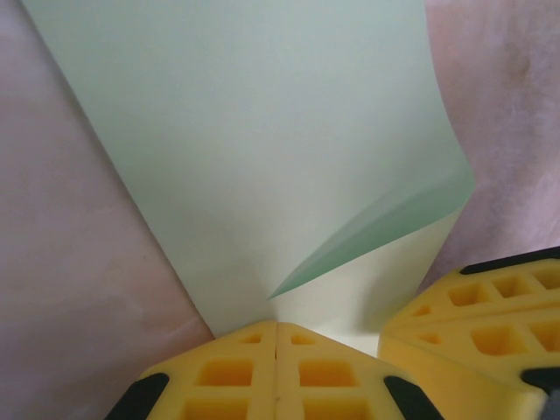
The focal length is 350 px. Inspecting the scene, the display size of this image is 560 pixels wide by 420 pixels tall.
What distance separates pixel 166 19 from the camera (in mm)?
61

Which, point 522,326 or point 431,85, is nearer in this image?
point 522,326

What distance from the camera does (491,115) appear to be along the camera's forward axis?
13.1 cm

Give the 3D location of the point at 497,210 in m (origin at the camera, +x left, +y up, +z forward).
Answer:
(-0.099, 0.001, 0.152)

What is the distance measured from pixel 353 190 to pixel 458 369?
0.050 meters

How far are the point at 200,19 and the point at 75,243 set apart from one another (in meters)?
0.047

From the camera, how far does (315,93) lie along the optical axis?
8.3 cm

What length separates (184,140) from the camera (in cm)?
6.8

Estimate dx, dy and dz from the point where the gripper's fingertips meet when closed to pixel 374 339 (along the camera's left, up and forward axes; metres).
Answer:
(-0.035, -0.011, 0.028)

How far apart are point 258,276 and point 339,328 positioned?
4.0cm

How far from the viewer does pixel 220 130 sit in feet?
0.235

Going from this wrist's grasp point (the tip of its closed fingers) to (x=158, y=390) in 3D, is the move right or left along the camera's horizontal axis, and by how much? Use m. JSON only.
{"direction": "left", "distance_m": 0.020}

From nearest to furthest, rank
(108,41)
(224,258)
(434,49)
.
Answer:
(108,41) < (224,258) < (434,49)

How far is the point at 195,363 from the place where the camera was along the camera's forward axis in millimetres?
68

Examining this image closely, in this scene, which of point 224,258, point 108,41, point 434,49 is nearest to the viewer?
point 108,41

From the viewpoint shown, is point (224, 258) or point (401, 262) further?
point (401, 262)

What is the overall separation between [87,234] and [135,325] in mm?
22

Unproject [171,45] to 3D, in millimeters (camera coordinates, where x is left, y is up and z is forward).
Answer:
(19, 30, 62)

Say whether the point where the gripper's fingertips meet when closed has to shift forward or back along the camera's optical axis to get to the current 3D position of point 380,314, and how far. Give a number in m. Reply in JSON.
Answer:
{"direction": "forward", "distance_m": 0.026}

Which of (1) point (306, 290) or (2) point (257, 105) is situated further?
(1) point (306, 290)

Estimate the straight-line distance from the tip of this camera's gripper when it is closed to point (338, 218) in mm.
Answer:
37

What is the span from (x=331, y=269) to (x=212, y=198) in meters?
0.044

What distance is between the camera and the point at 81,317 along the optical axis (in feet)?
0.216

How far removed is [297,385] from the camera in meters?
0.060

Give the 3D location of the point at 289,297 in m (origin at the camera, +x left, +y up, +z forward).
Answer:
(-0.004, -0.023, 0.094)

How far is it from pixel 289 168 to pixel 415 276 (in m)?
0.072

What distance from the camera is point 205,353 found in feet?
0.235
